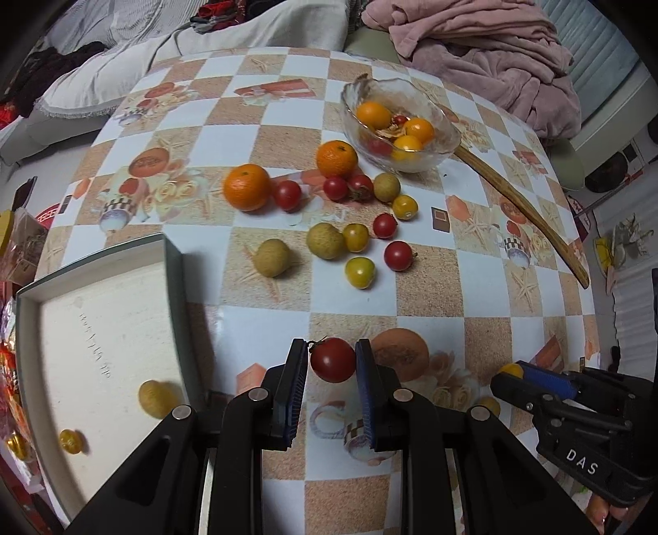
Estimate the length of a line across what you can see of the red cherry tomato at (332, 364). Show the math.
Physical size: about 2.2 cm
Opposite edges: (331, 337), (333, 383)
Size in the image = sqrt((333 - 331)^2 + (383 - 337)^2) = 46 px
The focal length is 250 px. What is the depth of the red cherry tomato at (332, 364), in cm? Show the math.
Distance = focal length * physical size / size in the image = 250 * 2.2 / 46 = 12.0 cm
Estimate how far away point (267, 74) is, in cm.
25.8
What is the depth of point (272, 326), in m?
0.17
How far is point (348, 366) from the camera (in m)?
0.11
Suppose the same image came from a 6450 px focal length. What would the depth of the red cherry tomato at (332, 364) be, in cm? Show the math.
Distance = focal length * physical size / size in the image = 6450 * 2.2 / 46 = 308.5 cm
